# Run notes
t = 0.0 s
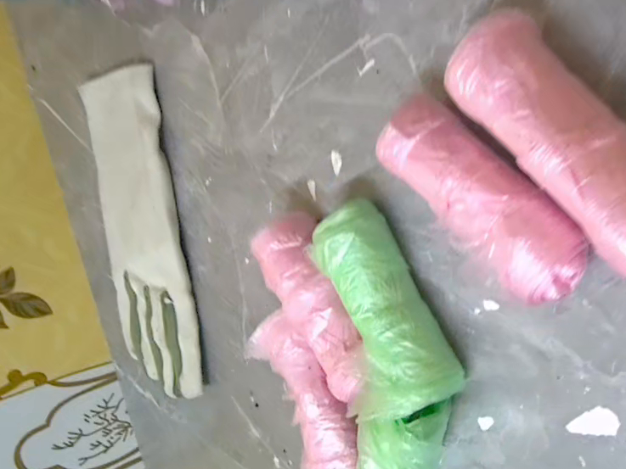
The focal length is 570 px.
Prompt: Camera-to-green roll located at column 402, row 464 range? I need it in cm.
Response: 27.8 cm.

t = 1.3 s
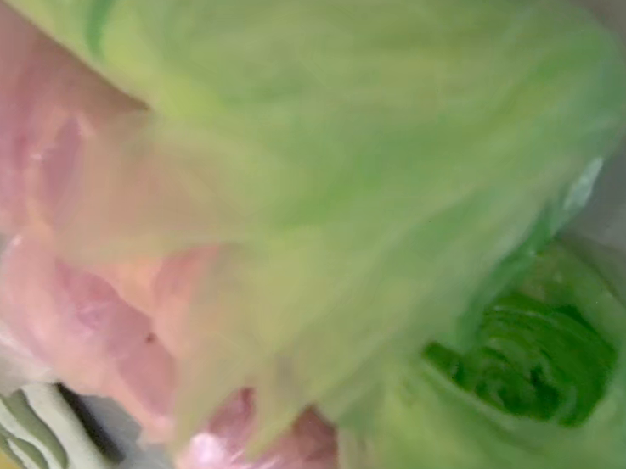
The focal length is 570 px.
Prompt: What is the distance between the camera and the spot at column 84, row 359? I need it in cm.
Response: 12.9 cm.

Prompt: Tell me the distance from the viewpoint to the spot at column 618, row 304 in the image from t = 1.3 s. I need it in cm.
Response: 7.3 cm.

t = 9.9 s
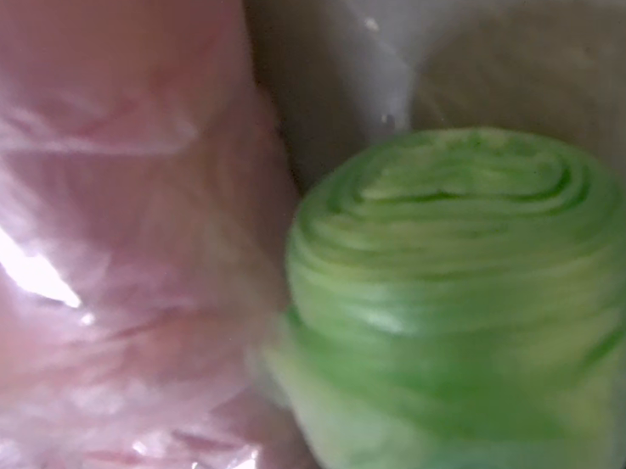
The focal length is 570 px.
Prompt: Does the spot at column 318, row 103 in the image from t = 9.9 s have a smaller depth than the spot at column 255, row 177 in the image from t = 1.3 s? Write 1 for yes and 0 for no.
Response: 0

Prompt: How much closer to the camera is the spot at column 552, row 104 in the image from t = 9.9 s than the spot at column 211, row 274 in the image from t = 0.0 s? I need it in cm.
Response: 41.6 cm.

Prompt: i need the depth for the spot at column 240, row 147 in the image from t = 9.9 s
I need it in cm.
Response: 6.9 cm.

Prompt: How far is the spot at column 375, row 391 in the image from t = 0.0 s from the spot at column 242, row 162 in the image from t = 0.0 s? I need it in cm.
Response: 19.3 cm.

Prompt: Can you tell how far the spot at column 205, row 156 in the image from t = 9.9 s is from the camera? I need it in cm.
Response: 6.6 cm.

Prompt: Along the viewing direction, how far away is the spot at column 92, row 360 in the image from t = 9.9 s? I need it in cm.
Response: 7.6 cm.

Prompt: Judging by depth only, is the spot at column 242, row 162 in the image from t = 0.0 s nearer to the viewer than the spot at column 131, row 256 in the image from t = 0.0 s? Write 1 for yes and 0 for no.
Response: 1

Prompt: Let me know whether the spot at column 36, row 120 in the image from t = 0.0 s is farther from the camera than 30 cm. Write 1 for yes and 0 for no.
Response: 1

